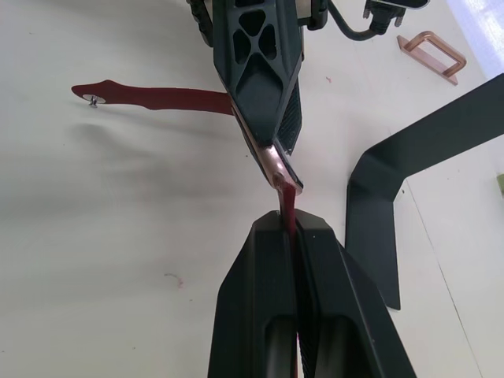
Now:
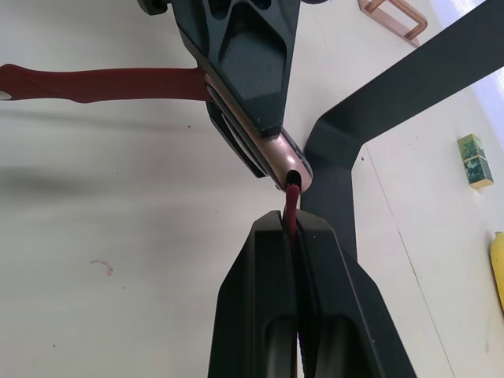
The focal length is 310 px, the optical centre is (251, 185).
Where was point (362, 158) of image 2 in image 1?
[403, 191]
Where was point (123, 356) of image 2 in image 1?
[188, 362]
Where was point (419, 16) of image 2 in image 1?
[457, 54]
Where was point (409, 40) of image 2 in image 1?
[447, 77]
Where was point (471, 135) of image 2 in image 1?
out of view
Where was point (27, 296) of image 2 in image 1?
[114, 300]
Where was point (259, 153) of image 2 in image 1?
moved
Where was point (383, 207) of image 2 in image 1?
[422, 240]
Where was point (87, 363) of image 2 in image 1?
[158, 365]
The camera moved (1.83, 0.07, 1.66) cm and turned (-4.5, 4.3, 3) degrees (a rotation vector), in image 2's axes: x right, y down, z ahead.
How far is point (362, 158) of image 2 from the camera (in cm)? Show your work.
Match in image 1: (403, 191)
Lens distortion: small
Without the rotation = (403, 191) rotated by (4.5, -4.3, -3) degrees = (375, 160)
Parallax in x = 375 − 362 = 13 px
Pixels from centre = 375 − 251 = 124 px
Depth = (focal length × move right − pixels from centre × move ahead) ÷ parallax = (310 × 1.83 − 124 × 1.66) ÷ 13 = (567.3 − 205.84) ÷ 13 = 361.46 ÷ 13 = 27.8 cm
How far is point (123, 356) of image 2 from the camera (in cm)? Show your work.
Match in image 1: (188, 362)
Lens distortion: small
Without the rotation = (188, 362) rotated by (4.5, -4.3, -3) degrees = (175, 337)
Parallax in x = 175 − 123 = 52 px
Pixels from centre = 175 − 251 = -76 px
Depth = (focal length × move right − pixels from centre × move ahead) ÷ parallax = (310 × 1.83 − (-76) × 1.66) ÷ 52 = (567.3 − (-126.16)) ÷ 52 = 693.46 ÷ 52 = 13.3 cm
